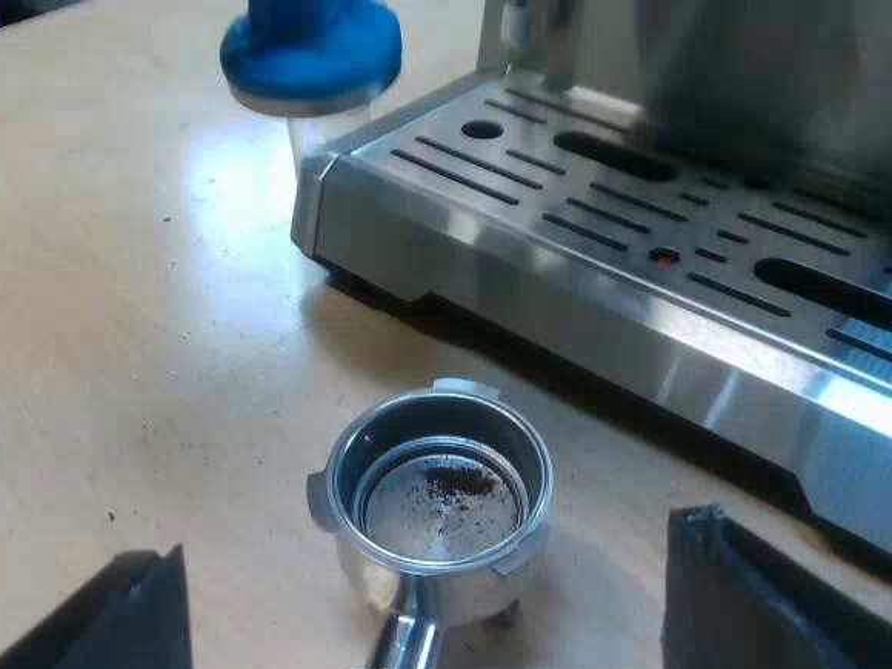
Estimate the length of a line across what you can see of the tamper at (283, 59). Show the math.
Actual span ≈ 5.0 cm
Endpoints: (220, 59), (400, 59)
Apparent span = 400 - 220 = 180 px
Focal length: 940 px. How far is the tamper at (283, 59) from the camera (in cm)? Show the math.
Distance = focal length * actual span / apparent span = 940 * 5.0 / 180 = 26.1 cm
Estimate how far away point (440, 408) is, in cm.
26.7
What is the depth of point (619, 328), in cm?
32.3
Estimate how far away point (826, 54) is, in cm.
35.8
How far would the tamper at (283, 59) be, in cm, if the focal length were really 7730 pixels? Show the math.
Distance = focal length * actual span / apparent span = 7730 * 5.0 / 180 = 214.7 cm
